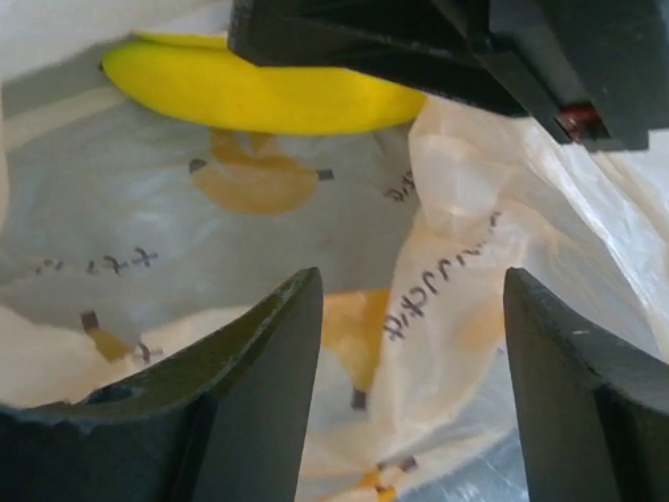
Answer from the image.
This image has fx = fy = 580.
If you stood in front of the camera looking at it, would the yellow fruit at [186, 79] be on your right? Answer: yes
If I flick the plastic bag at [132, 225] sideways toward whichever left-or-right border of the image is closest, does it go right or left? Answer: left
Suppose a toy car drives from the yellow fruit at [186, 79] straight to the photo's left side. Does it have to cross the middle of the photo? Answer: no
